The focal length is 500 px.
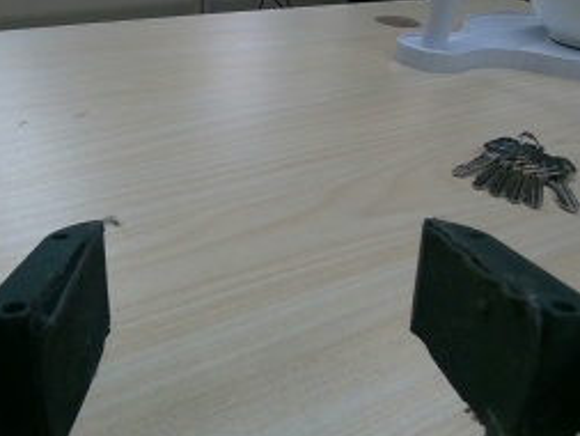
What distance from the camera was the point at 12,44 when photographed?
37.7 cm

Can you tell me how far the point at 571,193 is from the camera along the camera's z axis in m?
0.290

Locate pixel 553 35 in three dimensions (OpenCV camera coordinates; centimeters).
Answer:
(22.9, -16.0, 46.9)

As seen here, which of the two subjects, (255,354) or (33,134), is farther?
(33,134)

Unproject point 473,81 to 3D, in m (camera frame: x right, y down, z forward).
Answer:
(0.153, -0.116, 0.444)

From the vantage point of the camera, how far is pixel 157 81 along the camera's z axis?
35.2 cm

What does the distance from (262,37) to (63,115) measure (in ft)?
0.809

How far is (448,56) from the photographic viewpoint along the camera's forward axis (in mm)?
431

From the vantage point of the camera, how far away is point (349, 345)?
174 millimetres

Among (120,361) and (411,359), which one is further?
(411,359)

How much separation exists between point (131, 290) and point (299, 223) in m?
0.084

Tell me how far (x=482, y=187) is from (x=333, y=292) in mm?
133

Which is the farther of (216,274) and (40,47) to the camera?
(40,47)

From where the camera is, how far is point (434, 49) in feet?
1.440

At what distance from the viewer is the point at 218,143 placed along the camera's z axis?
0.284 metres

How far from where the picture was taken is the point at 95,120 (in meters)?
0.286

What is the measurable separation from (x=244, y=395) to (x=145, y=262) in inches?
2.73
